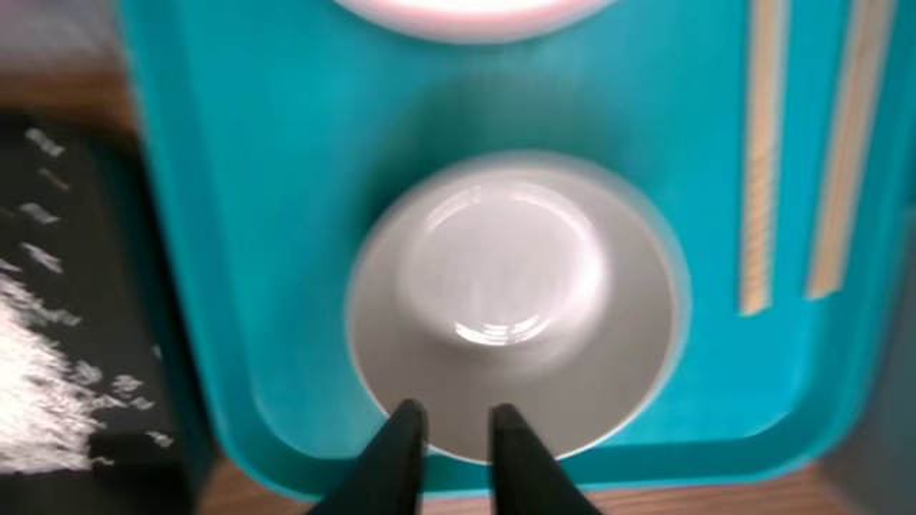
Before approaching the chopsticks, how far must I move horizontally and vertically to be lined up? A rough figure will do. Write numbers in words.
Right five inches / up one inch.
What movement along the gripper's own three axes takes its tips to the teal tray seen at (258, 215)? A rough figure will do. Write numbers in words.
Left three inches / up zero inches / forward five inches.
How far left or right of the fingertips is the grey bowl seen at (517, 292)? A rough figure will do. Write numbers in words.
Right one inch.
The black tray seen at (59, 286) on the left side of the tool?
Yes.
